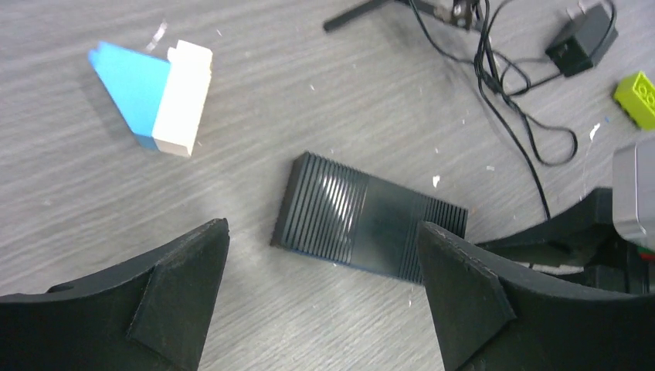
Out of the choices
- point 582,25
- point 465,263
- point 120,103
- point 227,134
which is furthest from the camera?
point 582,25

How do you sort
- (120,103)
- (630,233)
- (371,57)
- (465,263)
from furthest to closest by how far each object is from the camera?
1. (371,57)
2. (120,103)
3. (630,233)
4. (465,263)

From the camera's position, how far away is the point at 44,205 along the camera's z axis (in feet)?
0.628

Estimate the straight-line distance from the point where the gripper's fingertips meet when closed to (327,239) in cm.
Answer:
7.7

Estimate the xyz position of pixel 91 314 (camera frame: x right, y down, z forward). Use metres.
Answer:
(-0.045, 0.024, 0.063)

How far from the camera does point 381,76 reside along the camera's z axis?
0.286 metres

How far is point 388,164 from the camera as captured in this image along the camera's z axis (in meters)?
0.275

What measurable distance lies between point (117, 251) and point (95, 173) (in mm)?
50

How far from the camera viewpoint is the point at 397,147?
28.0cm

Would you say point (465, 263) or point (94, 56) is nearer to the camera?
point (465, 263)

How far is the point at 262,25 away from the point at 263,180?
0.397 feet

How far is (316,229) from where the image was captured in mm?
222

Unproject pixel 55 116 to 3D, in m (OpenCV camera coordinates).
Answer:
(-0.165, -0.043, 0.200)

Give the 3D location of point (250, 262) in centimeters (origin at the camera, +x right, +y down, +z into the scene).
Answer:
(-5.2, 5.1, 22.6)

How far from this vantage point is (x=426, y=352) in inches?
10.21

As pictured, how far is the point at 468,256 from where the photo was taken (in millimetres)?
97

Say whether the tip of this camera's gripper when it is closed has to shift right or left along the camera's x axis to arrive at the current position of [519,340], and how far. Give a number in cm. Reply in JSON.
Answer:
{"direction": "right", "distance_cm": 4.4}

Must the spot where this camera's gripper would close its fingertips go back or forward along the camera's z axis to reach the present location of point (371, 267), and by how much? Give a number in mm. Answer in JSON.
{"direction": "forward", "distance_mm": 81}

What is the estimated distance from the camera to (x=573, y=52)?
346mm

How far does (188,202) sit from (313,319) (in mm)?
117

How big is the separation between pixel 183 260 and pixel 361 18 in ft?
0.857

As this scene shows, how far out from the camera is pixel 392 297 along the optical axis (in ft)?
0.844

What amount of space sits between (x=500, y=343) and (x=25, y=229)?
0.239 metres

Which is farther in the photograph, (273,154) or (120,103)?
(273,154)

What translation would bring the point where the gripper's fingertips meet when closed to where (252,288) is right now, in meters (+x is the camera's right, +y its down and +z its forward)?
(-0.047, 0.050, 0.074)

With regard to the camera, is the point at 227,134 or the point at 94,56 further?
the point at 227,134

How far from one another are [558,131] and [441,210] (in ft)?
0.669
